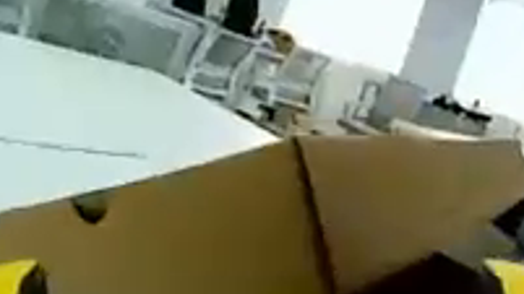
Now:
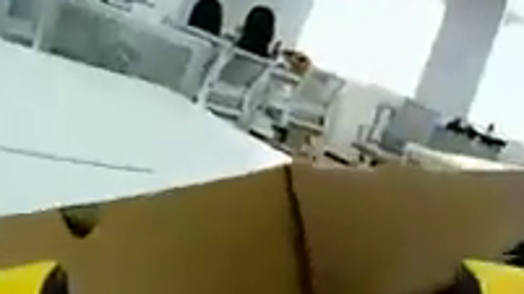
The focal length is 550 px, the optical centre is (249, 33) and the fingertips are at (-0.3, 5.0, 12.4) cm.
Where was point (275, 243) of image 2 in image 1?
[287, 216]
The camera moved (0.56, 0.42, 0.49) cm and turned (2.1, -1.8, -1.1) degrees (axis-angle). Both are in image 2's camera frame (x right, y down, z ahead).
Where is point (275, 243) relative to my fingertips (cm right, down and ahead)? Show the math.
Match in image 1: (287, 216)
Lens distortion: significant, but it mostly cancels in the depth
Without the rotation = (287, 216) rotated by (-2.1, 1.8, 1.1) degrees = (301, 240)
Disparity in x = 301 - 275 = 26 px
Pixels from centre = 301 - 249 = 52 px
Depth = (focal length * move right - pixels from centre * move ahead) / disparity = (550 * 0.56 - 52 * 0.49) / 26 = (308 - 25.48) / 26 = 282.52 / 26 = 10.9 cm
Right of the camera ≈ 0.5 cm
Down from the camera ≈ 4.4 cm
From the fingertips = (right, down, depth) - fingertips = (0.5, 4.4, 10.9) - (-0.3, 5.0, 12.4) = (0.8, -0.6, -1.5) cm
Would closing now pinch that exact spot? yes
